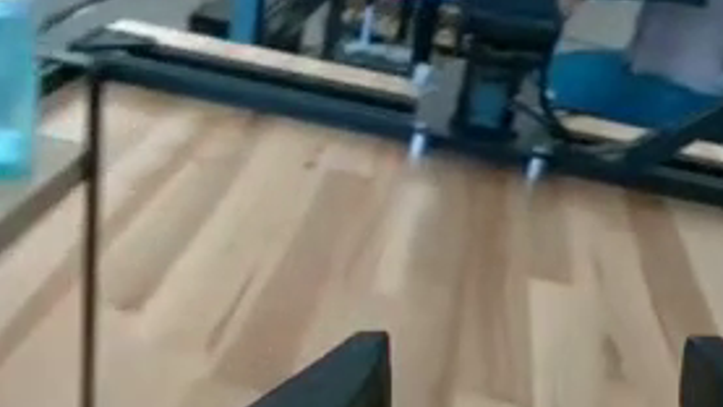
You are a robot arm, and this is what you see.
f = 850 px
1. Verify: the spot at pixel <343, 87> has smaller depth from the camera than the spot at pixel <327, 24>. Answer in JSON.
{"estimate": true}
2. the depth at the spot at pixel <24, 384>, in centimetres? Answer in JSON.
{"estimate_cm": 42.4}
3. Length of the straight line joining the spot at pixel <343, 87> and the spot at pixel <377, 170>, in centimetres? Answer in JSON.
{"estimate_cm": 15.0}
